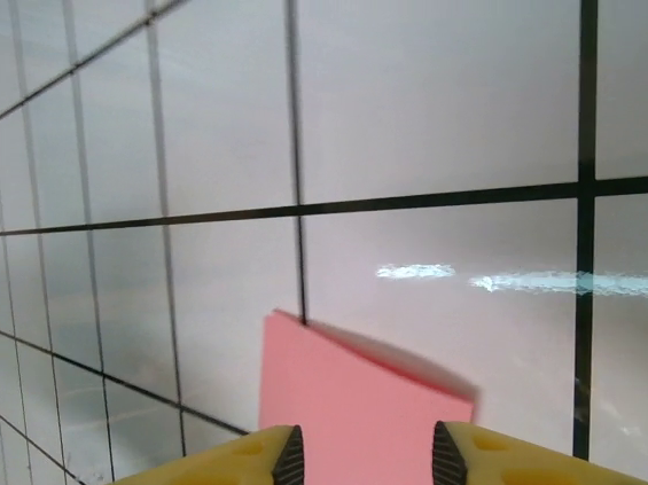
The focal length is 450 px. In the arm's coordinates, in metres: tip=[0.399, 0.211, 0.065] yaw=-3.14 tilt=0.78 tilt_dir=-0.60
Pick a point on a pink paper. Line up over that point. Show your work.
Pink paper: at (367, 417)
Spot straight below the gripper: (477, 387)
Gap right in the image ≈ -0.042 m
Gap up in the image ≈ -0.018 m
Image right, in the arm's axes = (cos(yaw), sin(yaw)) = (cos(-3.14), sin(-3.14)) = (-1.000, -0.002)
Image up, in the arm's axes = (-sin(yaw), cos(yaw)) = (0.002, -1.000)
Move = gap right · image right + gap up · image up = -0.042 · (-1.000, -0.002) + (-0.018) · (0.002, -1.000) = (0.042, 0.018) m
New position = tip + move = (0.399, 0.211) + (0.042, 0.018) = (0.441, 0.229) m
Distance to move = √(0.042² + 0.018²) = 0.046 m
Lined up before the move (within 0.02 m)? 0.046 ≥ 0.02, so no
